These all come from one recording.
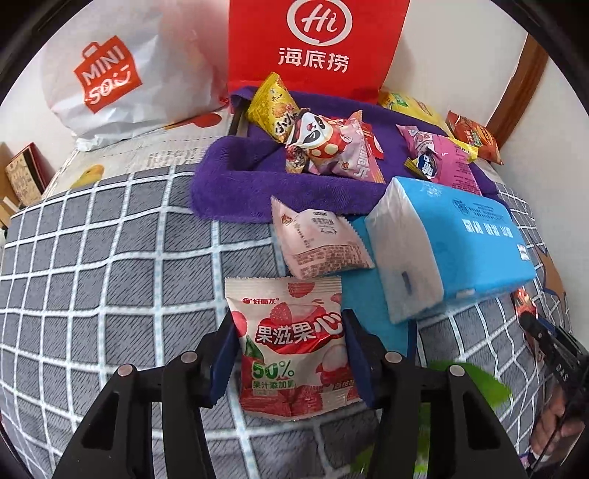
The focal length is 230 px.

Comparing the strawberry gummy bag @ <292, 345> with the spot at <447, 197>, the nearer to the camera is the strawberry gummy bag @ <292, 345>.
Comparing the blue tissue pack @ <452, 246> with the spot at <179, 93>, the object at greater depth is the spot at <179, 93>.
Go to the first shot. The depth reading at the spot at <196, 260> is 5.6 in.
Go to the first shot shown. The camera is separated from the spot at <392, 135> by 10.8 in.
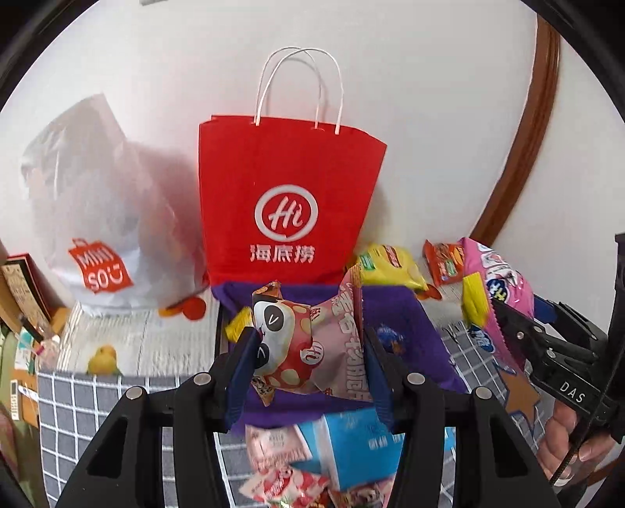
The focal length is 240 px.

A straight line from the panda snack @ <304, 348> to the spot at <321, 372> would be 0.6 in long.
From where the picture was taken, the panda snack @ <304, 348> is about 4.1 in away.
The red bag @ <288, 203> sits 11.9 in from the camera.
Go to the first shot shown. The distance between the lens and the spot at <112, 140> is 8.5 in.
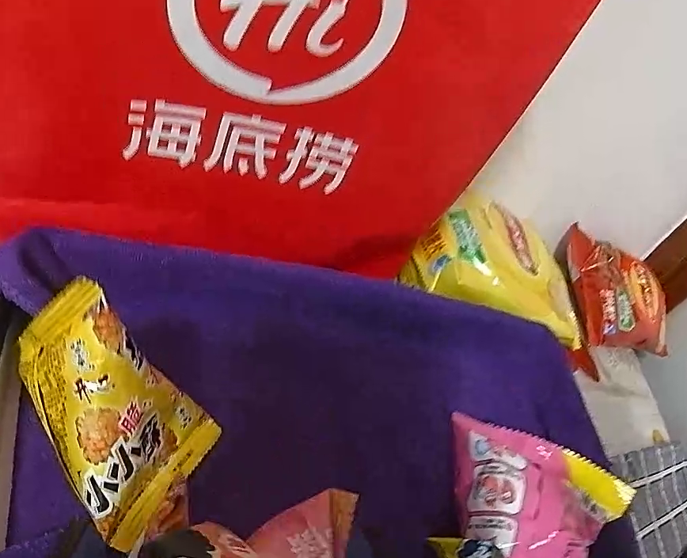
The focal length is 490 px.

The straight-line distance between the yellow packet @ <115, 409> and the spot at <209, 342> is 3.3 in.
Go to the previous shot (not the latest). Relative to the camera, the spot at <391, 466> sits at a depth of 6.9 in.
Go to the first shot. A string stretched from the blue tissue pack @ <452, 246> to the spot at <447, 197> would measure 1.7 in.
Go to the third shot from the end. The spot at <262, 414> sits 3.7 in from the camera.
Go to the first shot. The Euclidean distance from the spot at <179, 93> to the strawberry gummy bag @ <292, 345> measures 12.2 in.
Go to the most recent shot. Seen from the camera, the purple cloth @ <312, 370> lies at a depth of 9.3 in.
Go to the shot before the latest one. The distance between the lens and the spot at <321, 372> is 4.0 in.
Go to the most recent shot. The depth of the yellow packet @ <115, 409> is 5.3 in.
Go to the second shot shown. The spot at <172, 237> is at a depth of 11.7 in.
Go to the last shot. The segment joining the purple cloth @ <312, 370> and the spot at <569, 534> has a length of 5.6 in.
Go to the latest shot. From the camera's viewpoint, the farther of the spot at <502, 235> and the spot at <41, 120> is the spot at <502, 235>.
